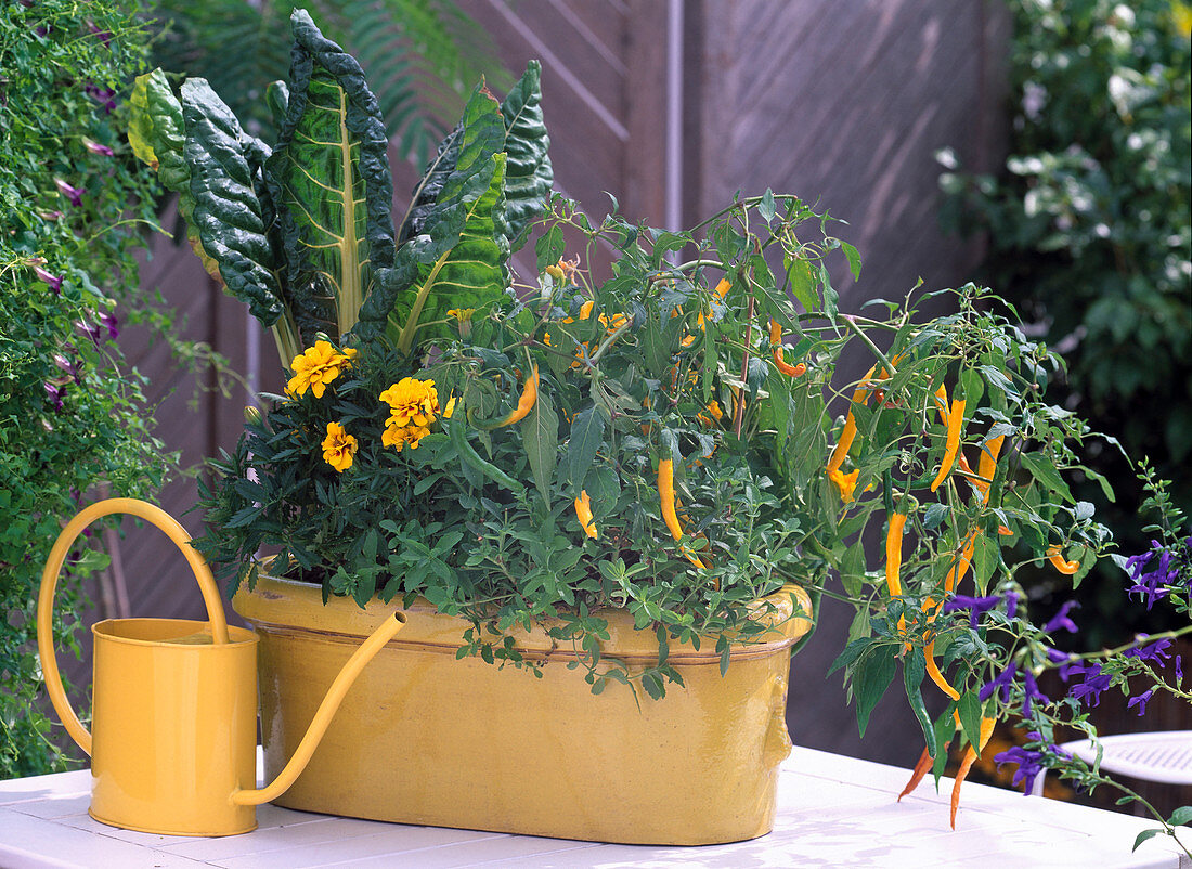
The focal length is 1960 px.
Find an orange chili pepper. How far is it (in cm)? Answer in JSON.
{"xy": [895, 560], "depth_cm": 163.6}
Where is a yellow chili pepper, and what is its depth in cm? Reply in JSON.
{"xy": [969, 764], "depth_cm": 167.6}
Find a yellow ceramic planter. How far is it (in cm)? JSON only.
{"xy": [523, 725], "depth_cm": 165.6}
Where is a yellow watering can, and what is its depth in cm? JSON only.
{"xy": [177, 705], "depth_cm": 161.1}
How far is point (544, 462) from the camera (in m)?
1.543
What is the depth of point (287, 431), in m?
1.660
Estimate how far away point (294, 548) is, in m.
1.640
